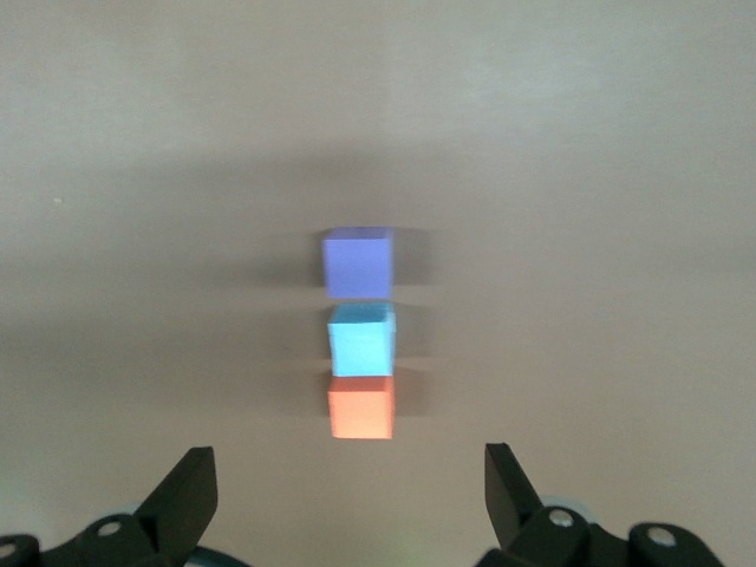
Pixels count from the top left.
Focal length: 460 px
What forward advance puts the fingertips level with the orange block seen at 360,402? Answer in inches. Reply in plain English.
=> The orange block seen at 360,402: 12.7 inches.
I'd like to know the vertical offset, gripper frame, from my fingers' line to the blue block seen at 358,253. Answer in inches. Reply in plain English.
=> Roughly 2.3 inches up.
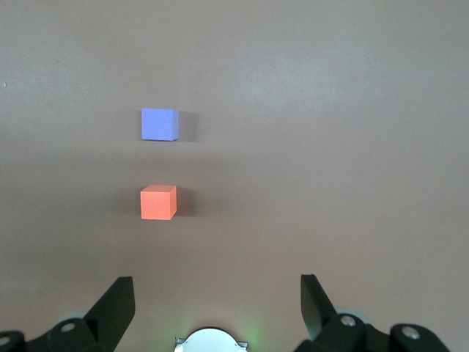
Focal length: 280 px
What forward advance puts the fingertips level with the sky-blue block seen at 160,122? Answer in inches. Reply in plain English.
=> The sky-blue block seen at 160,122: 16.1 inches.
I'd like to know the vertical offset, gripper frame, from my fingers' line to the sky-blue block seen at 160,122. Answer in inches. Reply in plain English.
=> Roughly 4.7 inches up.
